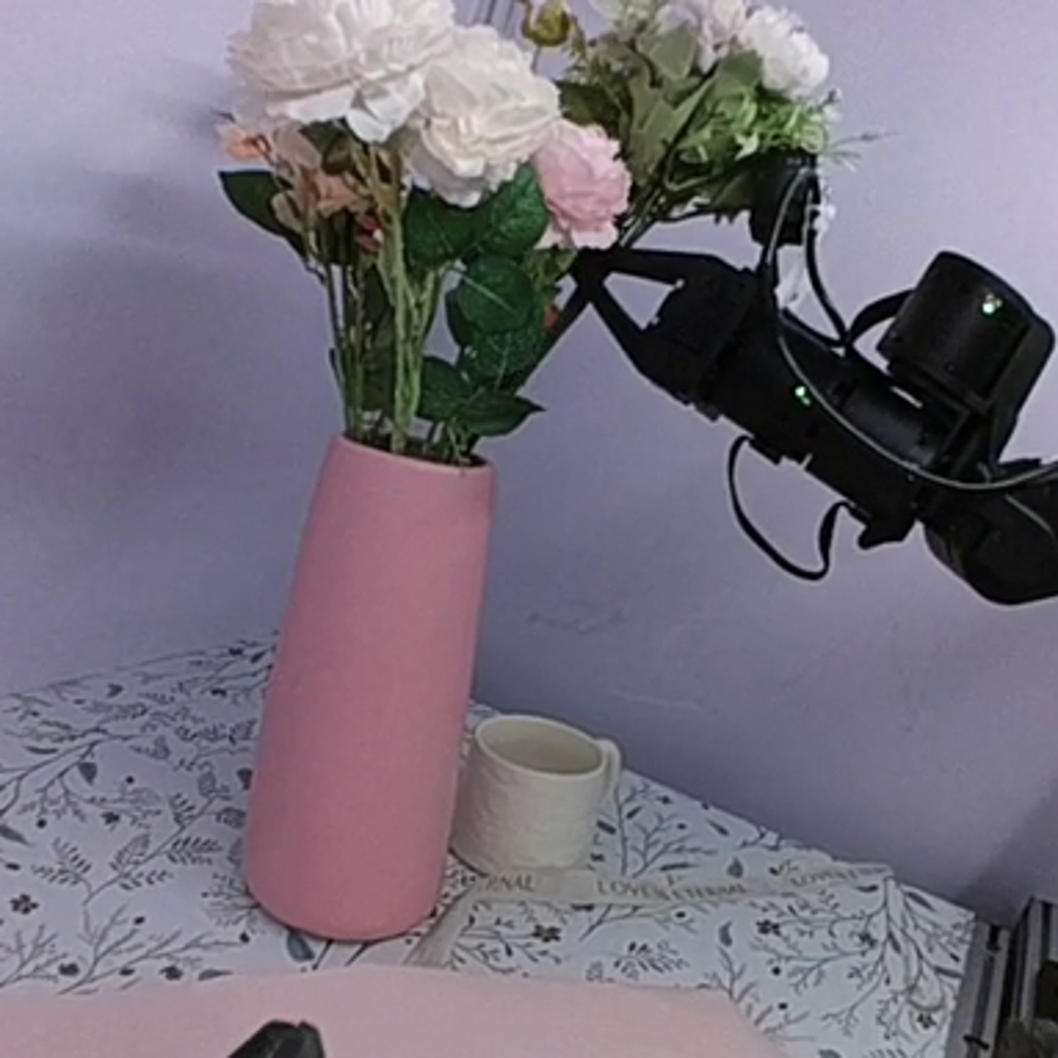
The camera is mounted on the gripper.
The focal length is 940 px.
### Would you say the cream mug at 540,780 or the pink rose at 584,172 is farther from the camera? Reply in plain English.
Between the cream mug at 540,780 and the pink rose at 584,172, the more distant from the lens is the cream mug.

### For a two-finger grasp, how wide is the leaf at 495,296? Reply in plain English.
The leaf at 495,296 measures 3.4 cm across.

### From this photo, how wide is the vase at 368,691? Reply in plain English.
For the vase at 368,691, the width is 10.4 cm.

